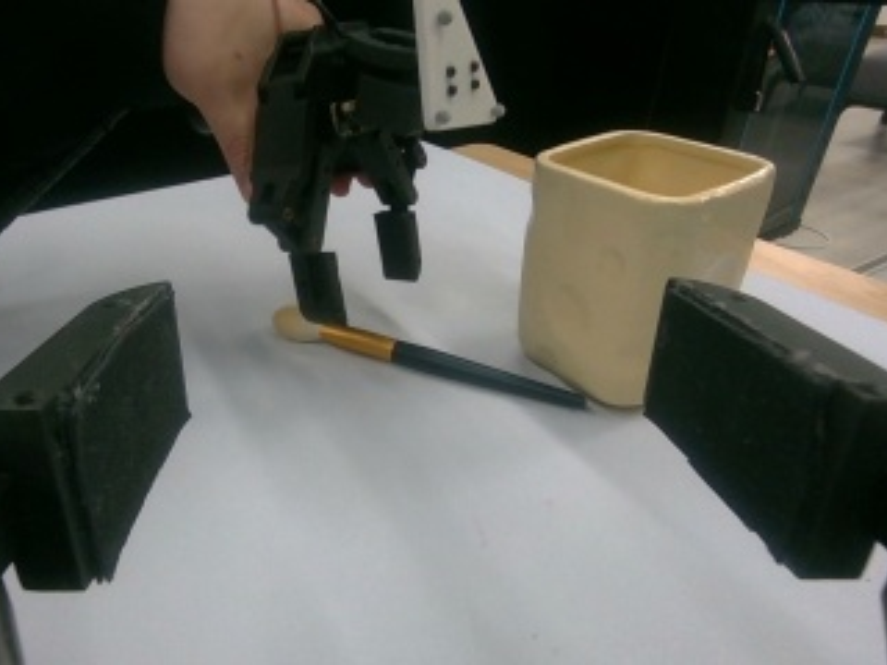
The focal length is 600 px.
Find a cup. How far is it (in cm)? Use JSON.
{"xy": [650, 200], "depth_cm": 23.4}
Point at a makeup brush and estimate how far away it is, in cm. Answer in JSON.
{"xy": [389, 350], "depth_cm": 33.1}
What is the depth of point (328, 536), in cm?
24.0
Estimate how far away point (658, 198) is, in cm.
23.3
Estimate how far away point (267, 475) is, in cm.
26.9
